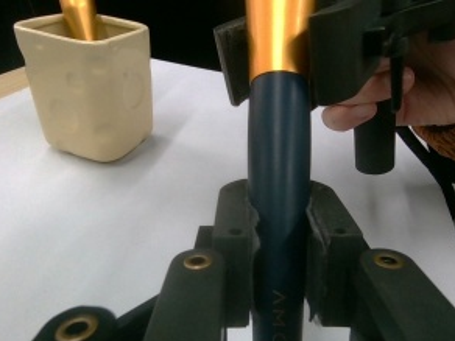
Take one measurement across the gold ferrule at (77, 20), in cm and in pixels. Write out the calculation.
Actual span ≈ 2.3 cm
Edges: (66, 20), (94, 20)
Apparent span = 94 − 66 = 28 px
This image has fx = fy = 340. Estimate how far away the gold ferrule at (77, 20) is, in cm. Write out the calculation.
Depth = focal length × actual span / apparent span = 340 × 2.3 / 28 = 27.9 cm
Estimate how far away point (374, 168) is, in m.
0.224
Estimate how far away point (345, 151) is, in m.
0.378
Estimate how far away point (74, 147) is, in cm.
29.6
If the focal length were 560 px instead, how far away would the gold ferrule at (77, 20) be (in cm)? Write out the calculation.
Depth = focal length × actual span / apparent span = 560 × 2.3 / 28 = 46.0 cm
